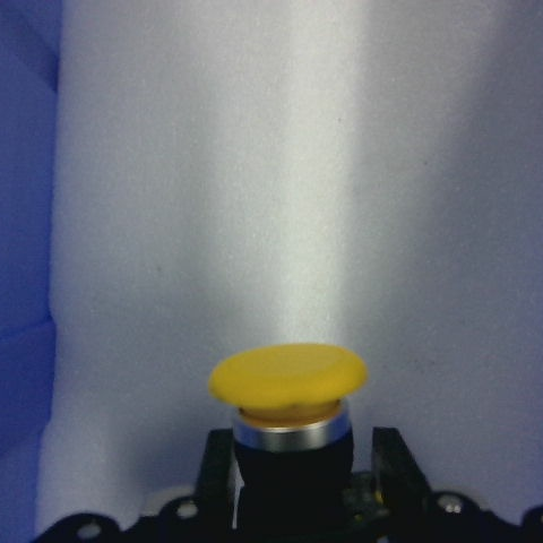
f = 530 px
The distance between the lens and the yellow button is 0.14 m.
The alignment correction needed for the white foam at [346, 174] in the gripper's frame is 0.02 m to the right and 0.09 m up.
To face the yellow button head-on, the hand should translate 0.00 m to the left and 0.03 m up.
The fingertips would draw even with the white foam after a forward move of 0.03 m.
